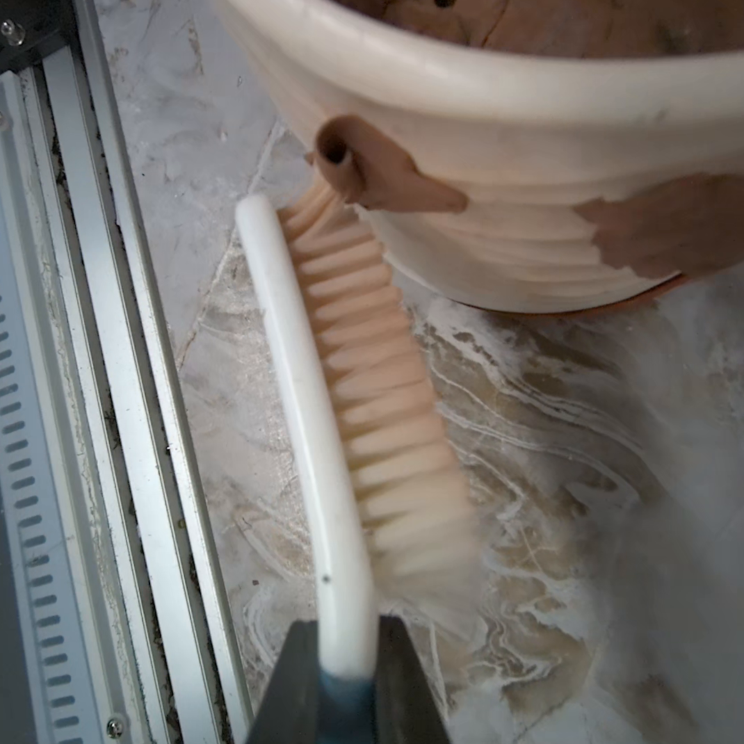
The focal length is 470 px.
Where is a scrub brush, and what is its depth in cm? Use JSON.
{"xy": [393, 523], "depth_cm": 8.2}
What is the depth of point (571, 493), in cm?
21.6
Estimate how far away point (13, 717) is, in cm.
27.7
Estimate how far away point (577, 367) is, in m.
0.219
